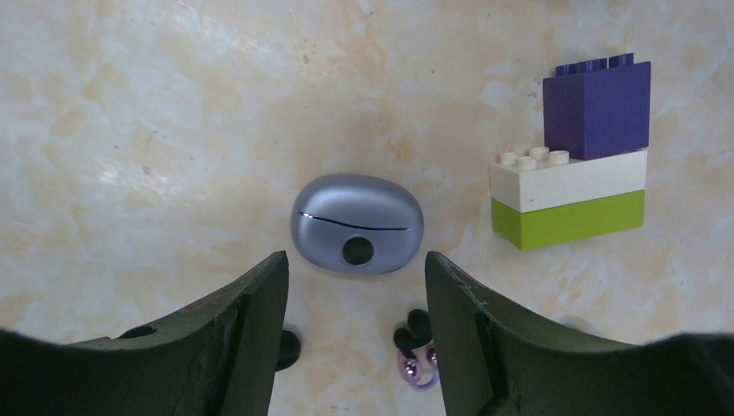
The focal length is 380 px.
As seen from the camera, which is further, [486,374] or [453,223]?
[453,223]

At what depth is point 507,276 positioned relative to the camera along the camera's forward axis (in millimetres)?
218

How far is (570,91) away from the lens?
17.0 cm

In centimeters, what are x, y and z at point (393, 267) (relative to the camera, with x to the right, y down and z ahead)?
(1.3, 2.8, 18.0)

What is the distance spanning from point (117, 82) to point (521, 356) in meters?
0.191

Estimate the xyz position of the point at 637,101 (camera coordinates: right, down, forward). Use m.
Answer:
(0.120, -0.047, 0.165)

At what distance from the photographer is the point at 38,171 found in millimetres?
172

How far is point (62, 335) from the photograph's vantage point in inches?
7.63

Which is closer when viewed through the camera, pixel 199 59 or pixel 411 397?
pixel 199 59

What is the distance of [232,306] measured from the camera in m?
0.091

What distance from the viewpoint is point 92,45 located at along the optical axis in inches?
6.37

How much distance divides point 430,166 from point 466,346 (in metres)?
0.117

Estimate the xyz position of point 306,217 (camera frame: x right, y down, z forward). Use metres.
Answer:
(-0.027, 0.004, 0.169)

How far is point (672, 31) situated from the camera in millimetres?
192

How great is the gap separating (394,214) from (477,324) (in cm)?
9.1

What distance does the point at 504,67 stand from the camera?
0.610 feet

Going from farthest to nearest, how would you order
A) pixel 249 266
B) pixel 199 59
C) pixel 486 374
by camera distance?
1. pixel 249 266
2. pixel 199 59
3. pixel 486 374

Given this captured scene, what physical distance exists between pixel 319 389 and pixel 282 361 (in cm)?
3.4

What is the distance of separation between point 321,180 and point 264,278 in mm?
73

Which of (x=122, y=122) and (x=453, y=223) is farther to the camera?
(x=453, y=223)

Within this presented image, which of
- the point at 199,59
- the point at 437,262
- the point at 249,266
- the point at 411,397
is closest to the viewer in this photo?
the point at 437,262

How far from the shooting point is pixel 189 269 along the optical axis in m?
0.193

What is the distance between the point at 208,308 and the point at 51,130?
14.4cm
